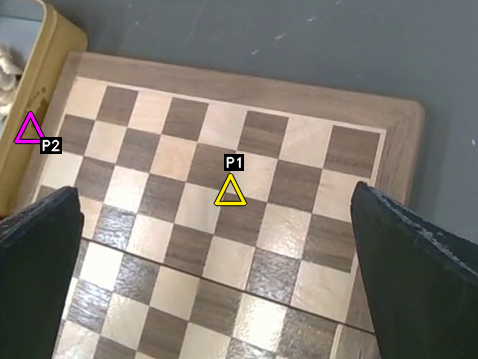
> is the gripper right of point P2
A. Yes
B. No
A
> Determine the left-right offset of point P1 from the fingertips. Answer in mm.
Right 5 mm.
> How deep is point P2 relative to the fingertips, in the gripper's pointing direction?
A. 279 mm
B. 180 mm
B
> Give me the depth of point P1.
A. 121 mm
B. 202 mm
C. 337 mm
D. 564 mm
C
